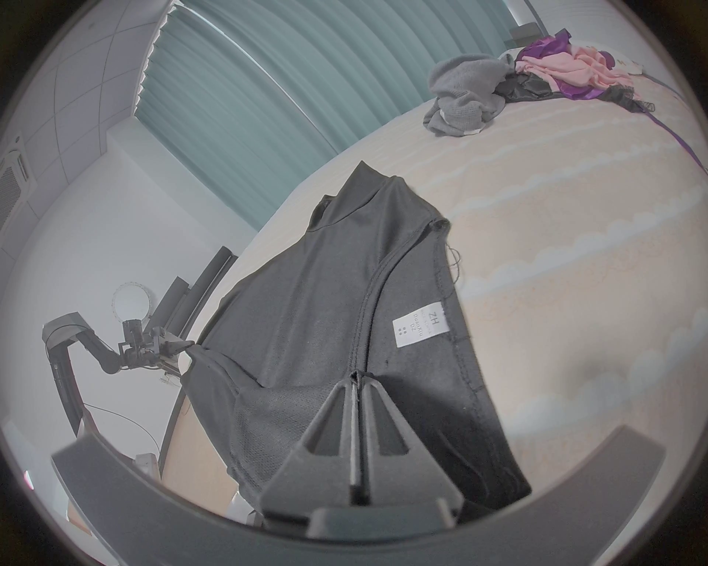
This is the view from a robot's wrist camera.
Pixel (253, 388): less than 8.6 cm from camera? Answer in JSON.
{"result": false}
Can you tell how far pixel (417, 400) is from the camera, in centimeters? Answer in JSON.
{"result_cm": 8.2}
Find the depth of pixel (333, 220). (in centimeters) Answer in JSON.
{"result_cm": 29.3}
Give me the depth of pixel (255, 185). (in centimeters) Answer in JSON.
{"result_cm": 190.4}
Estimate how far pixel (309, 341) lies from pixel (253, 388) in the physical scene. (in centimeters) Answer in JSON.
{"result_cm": 7.5}
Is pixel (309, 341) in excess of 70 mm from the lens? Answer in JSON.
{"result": true}
